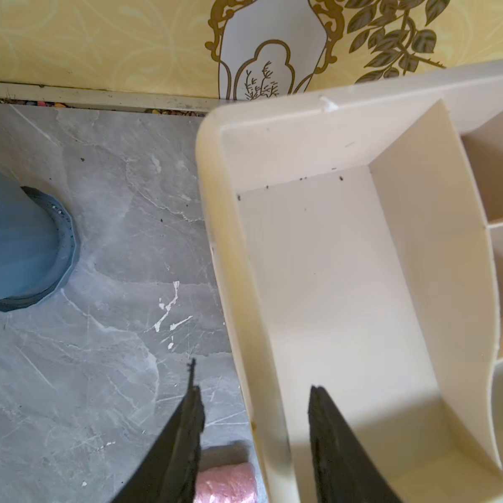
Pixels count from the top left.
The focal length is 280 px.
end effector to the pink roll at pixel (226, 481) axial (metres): 0.098
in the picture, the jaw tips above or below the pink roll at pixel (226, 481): above
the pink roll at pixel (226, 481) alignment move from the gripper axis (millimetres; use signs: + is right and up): [-28, -257]
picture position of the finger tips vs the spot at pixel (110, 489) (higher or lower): higher
